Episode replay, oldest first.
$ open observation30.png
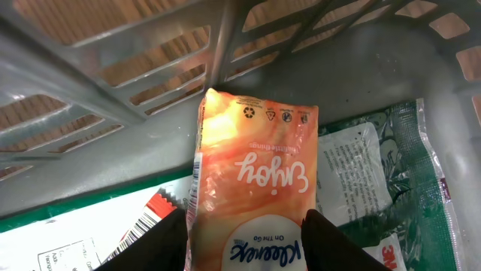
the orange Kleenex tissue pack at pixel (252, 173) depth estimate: 3.6 inches
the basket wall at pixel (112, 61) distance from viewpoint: 1.9 inches
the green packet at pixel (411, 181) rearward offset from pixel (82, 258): 1.9 inches
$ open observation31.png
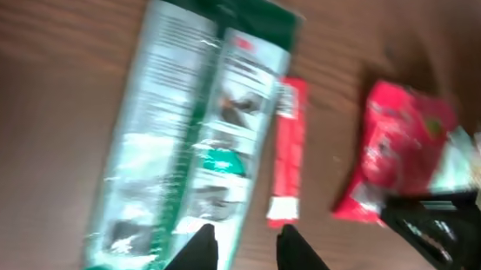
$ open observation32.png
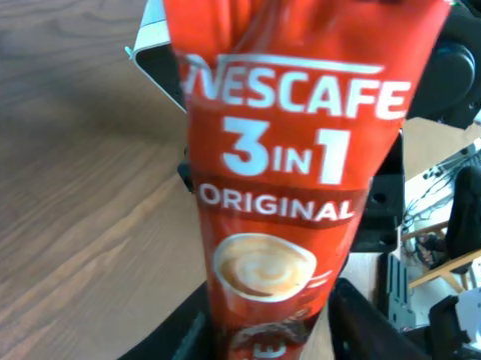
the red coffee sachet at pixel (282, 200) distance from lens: 2.4 inches
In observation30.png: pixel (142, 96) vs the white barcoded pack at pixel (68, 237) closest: pixel (142, 96)
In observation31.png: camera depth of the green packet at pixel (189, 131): 10.2 inches
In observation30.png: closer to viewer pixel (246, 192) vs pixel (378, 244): pixel (246, 192)
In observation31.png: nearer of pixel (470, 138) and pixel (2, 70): pixel (2, 70)
